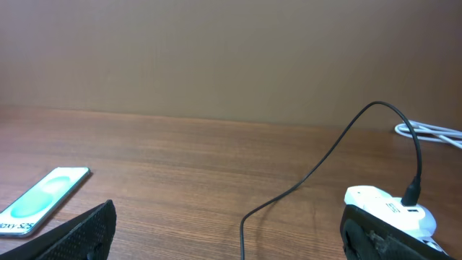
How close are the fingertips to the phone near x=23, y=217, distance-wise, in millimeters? 371 mm
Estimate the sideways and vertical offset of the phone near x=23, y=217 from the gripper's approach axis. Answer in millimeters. left by 284 mm and down by 171 mm
